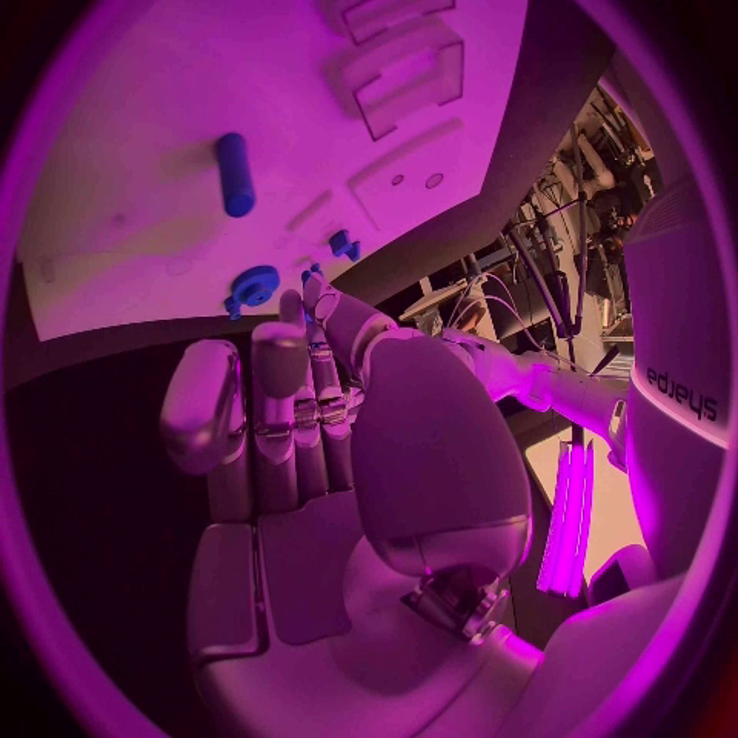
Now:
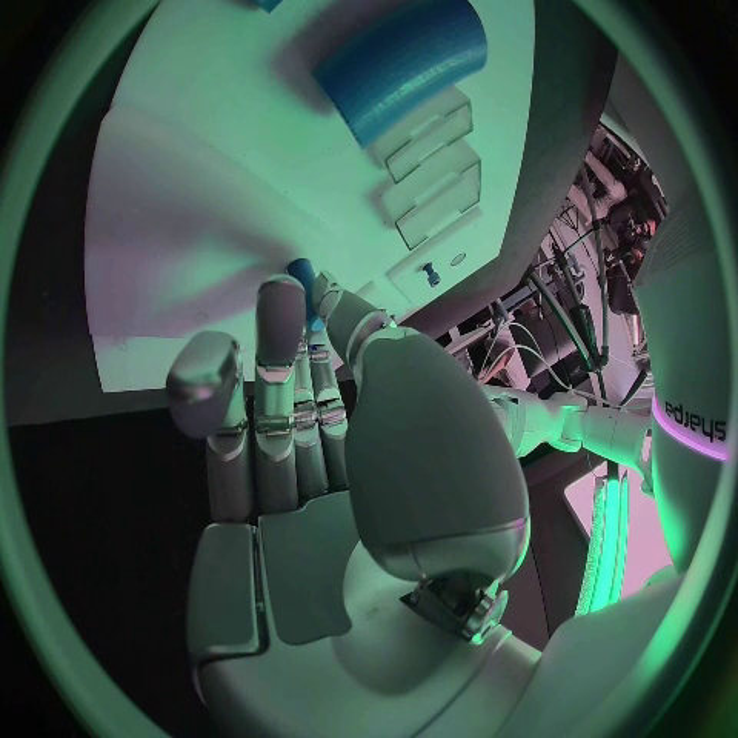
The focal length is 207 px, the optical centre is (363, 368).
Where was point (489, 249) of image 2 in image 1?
[470, 182]
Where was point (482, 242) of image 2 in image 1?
[462, 167]
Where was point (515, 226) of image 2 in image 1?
[500, 163]
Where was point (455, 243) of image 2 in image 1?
[432, 159]
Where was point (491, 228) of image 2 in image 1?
[473, 153]
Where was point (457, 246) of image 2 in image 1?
[433, 162]
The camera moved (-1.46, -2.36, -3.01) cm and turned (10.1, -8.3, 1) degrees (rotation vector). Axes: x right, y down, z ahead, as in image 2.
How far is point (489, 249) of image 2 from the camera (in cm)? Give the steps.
Match in image 1: (470, 182)
Lens distortion: too large to triangulate
Depth ≈ 25.1 cm
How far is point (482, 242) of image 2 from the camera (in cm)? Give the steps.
Match in image 1: (462, 167)
Lens distortion: too large to triangulate
Depth ≈ 22.2 cm
